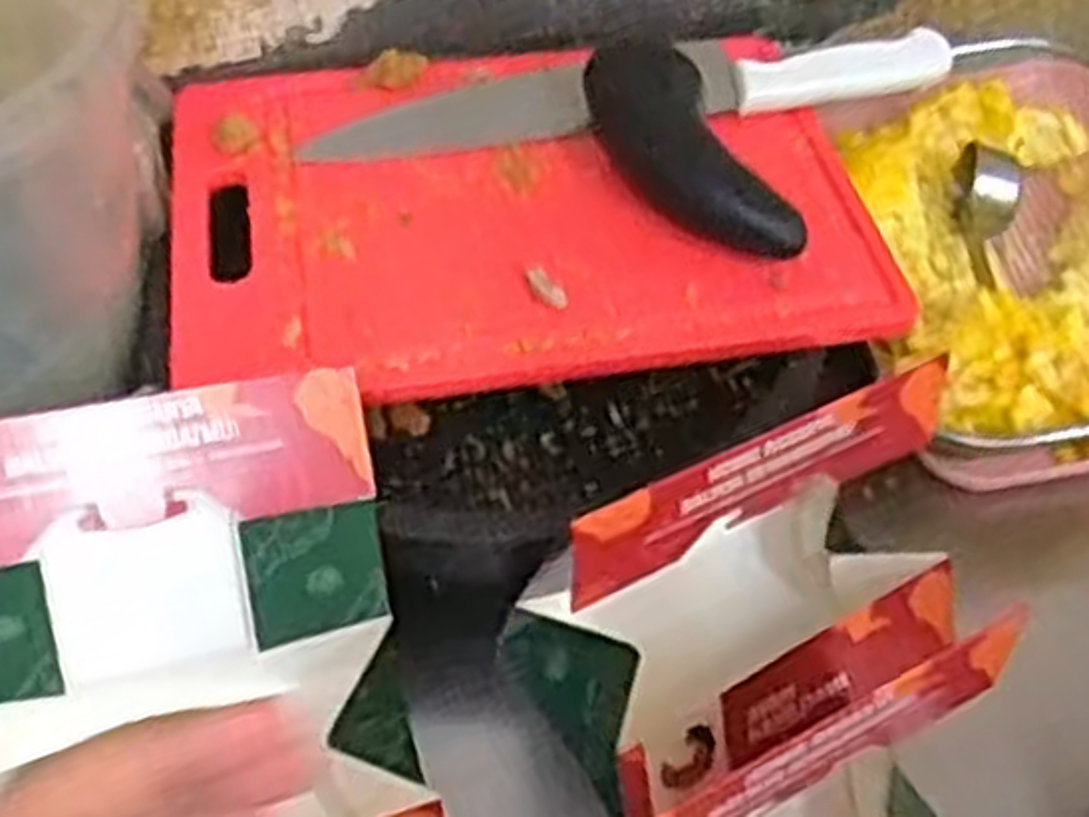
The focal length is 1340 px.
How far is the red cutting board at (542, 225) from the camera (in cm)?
69.5
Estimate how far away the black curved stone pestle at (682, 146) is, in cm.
68.2
